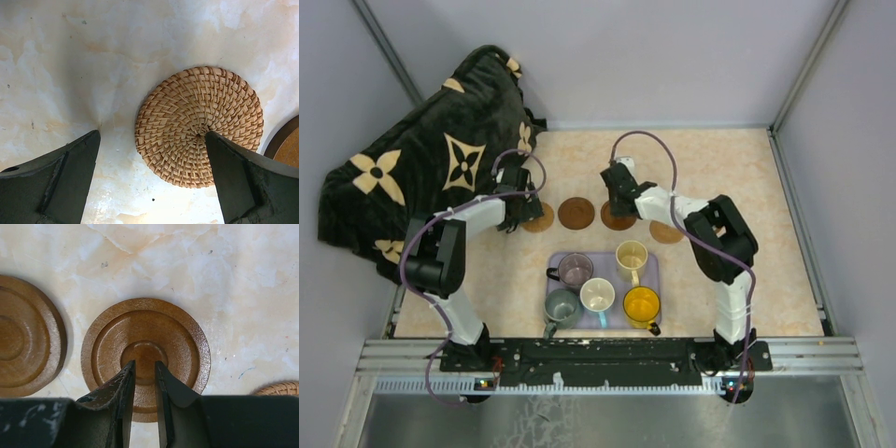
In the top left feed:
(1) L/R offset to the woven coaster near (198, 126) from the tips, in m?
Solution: Roughly 0.037 m right for the woven coaster near (198, 126).
